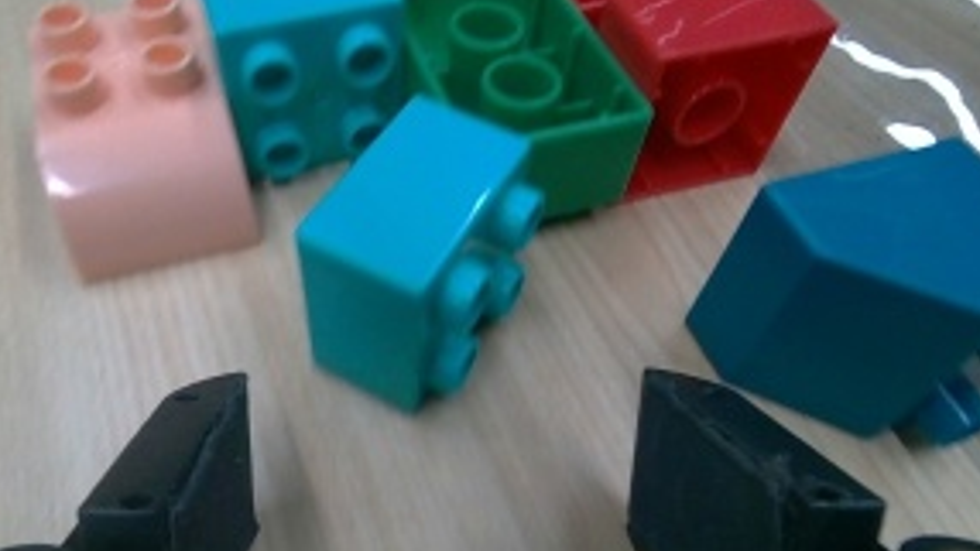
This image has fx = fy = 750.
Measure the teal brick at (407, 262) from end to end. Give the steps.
Actual size ~ 4.2 cm
Edges: (340, 374), (490, 125)
Apparent size = sqrt((490 - 340)**2 + (374 - 125)**2) = 291 px
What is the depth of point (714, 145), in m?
0.137
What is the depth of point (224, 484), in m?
0.079
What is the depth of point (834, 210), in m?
0.096
